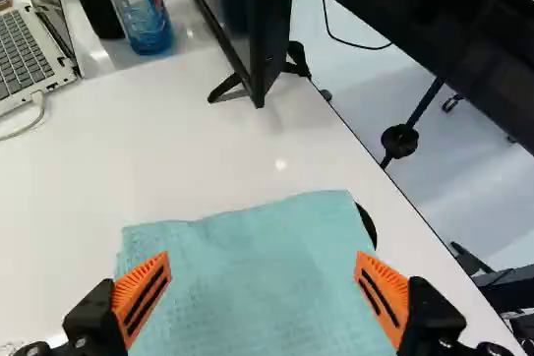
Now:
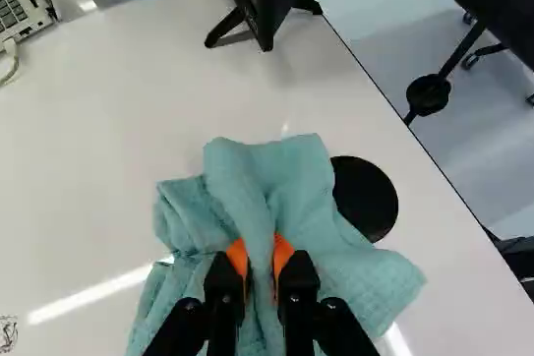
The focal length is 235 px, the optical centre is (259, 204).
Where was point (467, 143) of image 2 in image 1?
[453, 179]
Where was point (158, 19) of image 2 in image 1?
[169, 79]
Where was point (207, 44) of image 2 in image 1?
[209, 100]
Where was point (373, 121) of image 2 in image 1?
[352, 165]
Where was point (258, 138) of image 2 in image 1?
[252, 179]
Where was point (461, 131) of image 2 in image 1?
[447, 168]
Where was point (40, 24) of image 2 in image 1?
[66, 80]
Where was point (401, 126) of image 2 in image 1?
[379, 171]
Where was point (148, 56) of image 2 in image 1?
[159, 109]
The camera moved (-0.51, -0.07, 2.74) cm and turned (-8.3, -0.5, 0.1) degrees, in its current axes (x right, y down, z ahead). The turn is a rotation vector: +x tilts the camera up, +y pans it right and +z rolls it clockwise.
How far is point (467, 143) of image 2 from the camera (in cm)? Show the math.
Same point in image 1: (453, 179)
Lens distortion: small
Corrected for the turn = (453, 179) rotated by (8.3, 0.5, -0.1) degrees = (462, 143)
Shift in x = 462 - 467 = -5 px, too small to triangulate
Depth by eye ≈ 113.2 cm
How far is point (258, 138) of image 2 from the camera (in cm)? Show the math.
Same point in image 1: (252, 179)
Lens distortion: small
Corrected for the turn = (252, 179) rotated by (8.3, 0.5, -0.1) degrees = (254, 144)
Shift in y = 144 - 138 = 6 px, too small to triangulate
Depth by eye ≈ 24.4 cm
